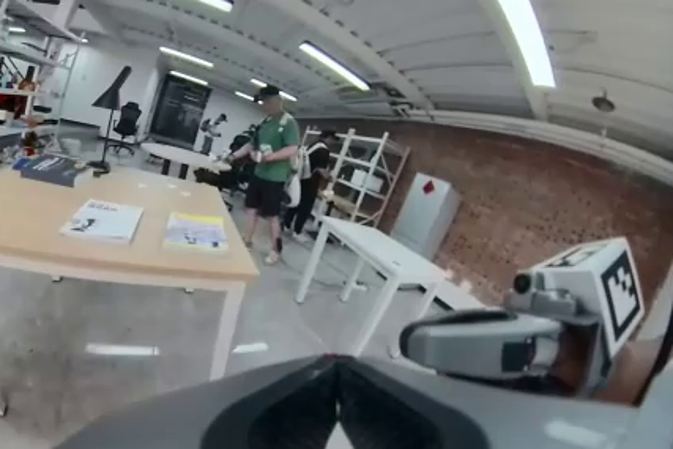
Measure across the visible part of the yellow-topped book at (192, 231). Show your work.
True size ≈ 18.1 cm
Endpoints: (166, 230), (225, 234)
Size in pixels = √((225 - 166)² + (234 - 230)²) = 59 px
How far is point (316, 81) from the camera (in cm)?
455.7
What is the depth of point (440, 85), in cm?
295.7
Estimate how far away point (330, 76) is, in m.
4.267
